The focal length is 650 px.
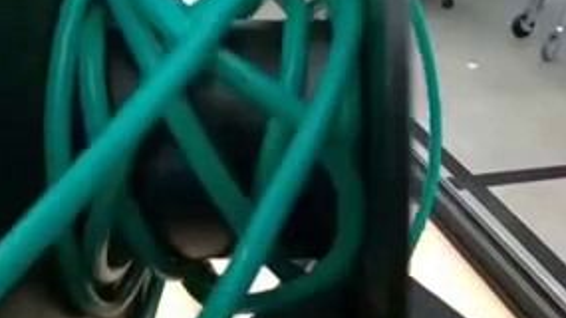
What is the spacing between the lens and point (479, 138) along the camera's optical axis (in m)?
2.294

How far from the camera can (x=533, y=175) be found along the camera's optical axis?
2103mm

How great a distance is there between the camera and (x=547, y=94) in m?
2.693

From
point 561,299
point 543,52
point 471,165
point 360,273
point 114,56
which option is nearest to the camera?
point 360,273

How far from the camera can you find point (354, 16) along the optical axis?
0.279 ft

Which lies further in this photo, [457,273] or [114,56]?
[457,273]

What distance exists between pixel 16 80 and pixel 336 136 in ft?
0.145

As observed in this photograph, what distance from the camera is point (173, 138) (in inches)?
3.87

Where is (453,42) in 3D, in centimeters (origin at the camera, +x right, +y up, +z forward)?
(83.2, 56.7, 312.8)

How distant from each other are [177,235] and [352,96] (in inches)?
1.50

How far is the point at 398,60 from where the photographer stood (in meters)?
0.070

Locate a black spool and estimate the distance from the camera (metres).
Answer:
(179,195), 0.101 metres

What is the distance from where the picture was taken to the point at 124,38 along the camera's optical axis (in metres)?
0.100

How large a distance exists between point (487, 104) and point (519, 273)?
2.276 m

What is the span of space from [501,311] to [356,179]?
342 mm

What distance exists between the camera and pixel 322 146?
8.5 cm

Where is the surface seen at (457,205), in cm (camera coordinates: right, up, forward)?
(12.5, -3.3, 45.8)

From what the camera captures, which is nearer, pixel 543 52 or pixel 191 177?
pixel 191 177
